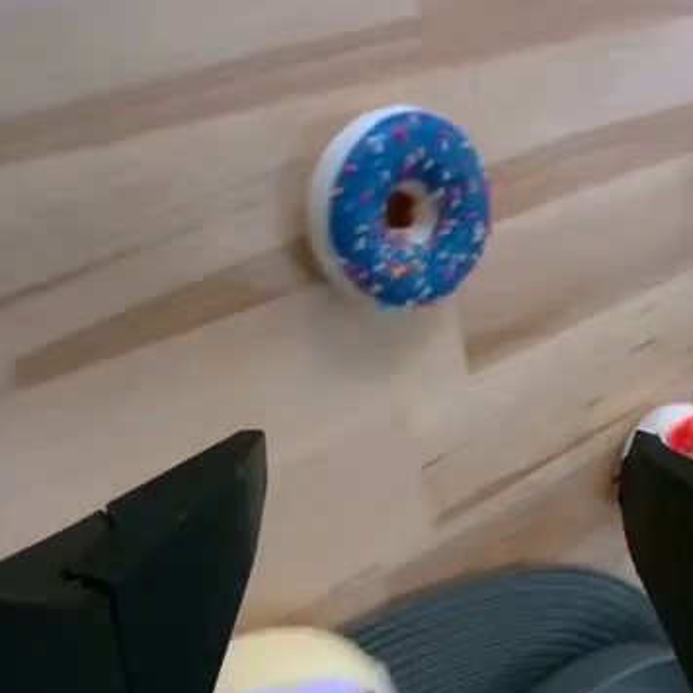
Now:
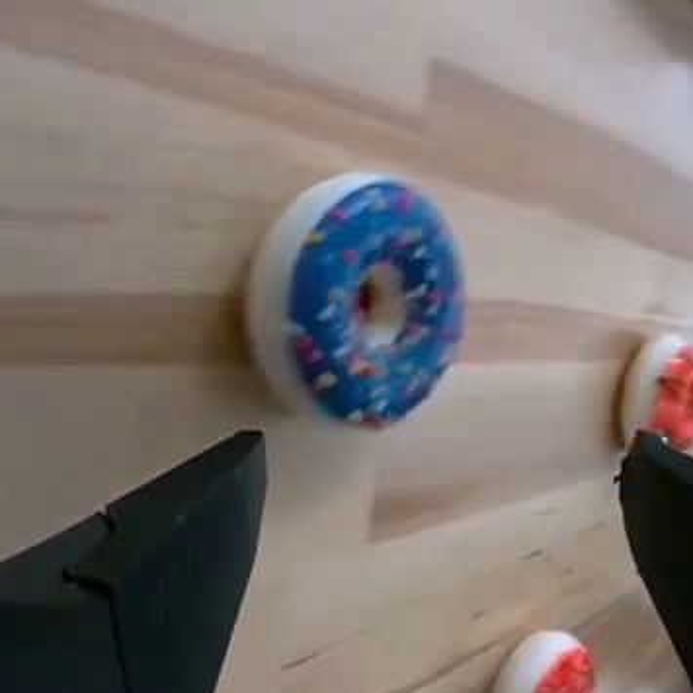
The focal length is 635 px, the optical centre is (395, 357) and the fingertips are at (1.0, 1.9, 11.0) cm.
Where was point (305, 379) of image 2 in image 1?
[363, 290]
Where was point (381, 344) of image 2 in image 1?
[417, 244]
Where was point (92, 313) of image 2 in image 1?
[212, 287]
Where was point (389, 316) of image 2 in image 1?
[424, 215]
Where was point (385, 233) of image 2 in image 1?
[391, 167]
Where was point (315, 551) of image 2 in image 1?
[423, 389]
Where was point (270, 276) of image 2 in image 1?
[317, 223]
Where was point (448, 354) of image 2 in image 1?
[479, 232]
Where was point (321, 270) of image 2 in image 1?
[346, 215]
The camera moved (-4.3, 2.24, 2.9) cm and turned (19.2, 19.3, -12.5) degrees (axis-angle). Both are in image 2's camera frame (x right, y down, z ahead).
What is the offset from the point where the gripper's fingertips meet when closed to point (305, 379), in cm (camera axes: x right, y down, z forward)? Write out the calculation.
Same point in image 1: (363, 290)
Lens distortion: small
With the camera's turn undone = (363, 290) rotated by (-19.2, -19.3, 12.5) degrees = (125, 478)
Parallax in x = 125 - 305 = -180 px
Pixels from centre = 125 - 395 = -270 px
Depth = (focal length * move right - pixels from centre * move ahead) / parallax = (635 * (-4.3) - (-270) * 2.9) / (-180) = (-2730.5 - (-783)) / (-180) = -1947.5 / (-180) = 10.8 cm
Right of the camera = (x - centre x) * depth / focal length = (305 - 395) * 10.8 / 635 = -1.5 cm
Down from the camera = (y - centre y) * depth / focal length = (379 - 357) * 10.8 / 635 = 0.4 cm
Offset = (right, down, depth) - fingertips = (-1.5, 0.4, 10.8) - (1.0, 1.9, 11.0) = (-2.5, -1.5, -0.2) cm
Would the fingertips close on that exact spot? maybe
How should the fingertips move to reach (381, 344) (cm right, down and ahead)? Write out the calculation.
Same point in image 1: (417, 244)
Lens distortion: small
With the camera's turn undone = (417, 244) rotated by (-19.2, -19.3, 12.5) degrees = (198, 442)
Parallax in x = 198 - 381 = -183 px
Pixels from centre = 198 - 395 = -197 px
Depth = (focal length * move right - pixels from centre * move ahead) / parallax = (635 * (-4.3) - (-197) * 2.9) / (-183) = (-2730.5 - (-571.3)) / (-183) = -2159.2 / (-183) = 11.8 cm
Right of the camera = (x - centre x) * depth / focal length = (381 - 395) * 11.8 / 635 = -0.3 cm
Down from the camera = (y - centre y) * depth / focal length = (344 - 357) * 11.8 / 635 = -0.2 cm
Offset = (right, down, depth) - fingertips = (-0.3, -0.2, 11.8) - (1.0, 1.9, 11.0) = (-1.3, -2.1, 0.8) cm
Would the fingertips close on that exact spot? no
